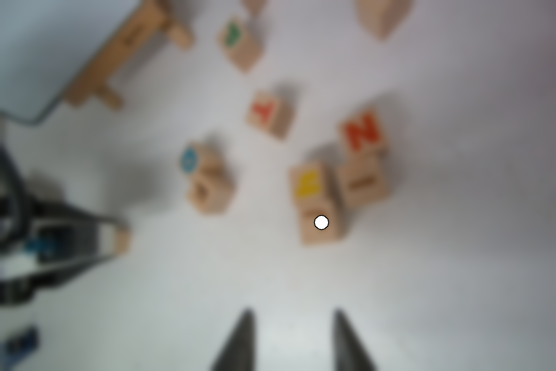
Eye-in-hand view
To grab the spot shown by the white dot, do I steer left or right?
right

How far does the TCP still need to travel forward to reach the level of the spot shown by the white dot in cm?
7.7

